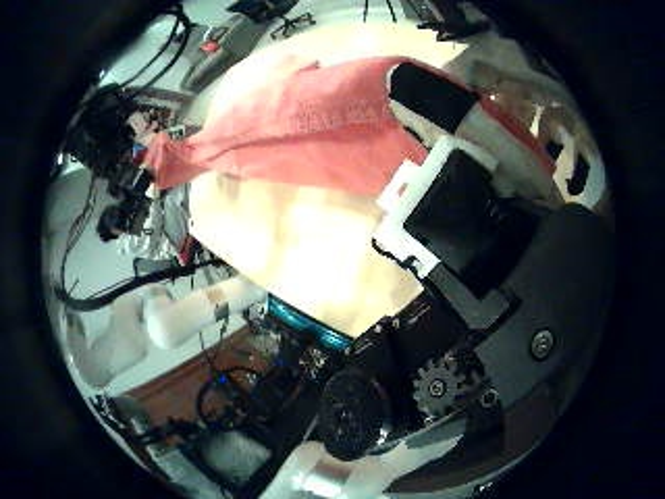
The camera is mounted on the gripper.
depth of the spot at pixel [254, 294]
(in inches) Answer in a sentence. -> The camera is separated from the spot at pixel [254, 294] by 16.1 inches.
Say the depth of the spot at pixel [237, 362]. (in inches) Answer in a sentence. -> The camera is separated from the spot at pixel [237, 362] by 43.6 inches.
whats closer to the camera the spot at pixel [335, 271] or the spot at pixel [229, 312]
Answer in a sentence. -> Measured from the camera, the closer of the spot at pixel [335, 271] and the spot at pixel [229, 312] is the spot at pixel [335, 271].
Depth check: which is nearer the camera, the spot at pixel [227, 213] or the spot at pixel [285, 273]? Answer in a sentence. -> Comparing the spot at pixel [227, 213] and the spot at pixel [285, 273], the smaller distance from the camera belongs to the spot at pixel [285, 273].
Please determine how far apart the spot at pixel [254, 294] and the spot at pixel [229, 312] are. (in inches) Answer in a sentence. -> The estimated distance from the spot at pixel [229, 312] to the spot at pixel [254, 294] is 3.5 inches.
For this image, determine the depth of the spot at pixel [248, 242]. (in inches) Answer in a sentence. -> Seen from the camera, the spot at pixel [248, 242] lies at a depth of 14.6 inches.
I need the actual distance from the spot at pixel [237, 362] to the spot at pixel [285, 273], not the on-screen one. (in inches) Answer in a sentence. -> The distance separating the spot at pixel [237, 362] and the spot at pixel [285, 273] is roughly 58.7 inches.
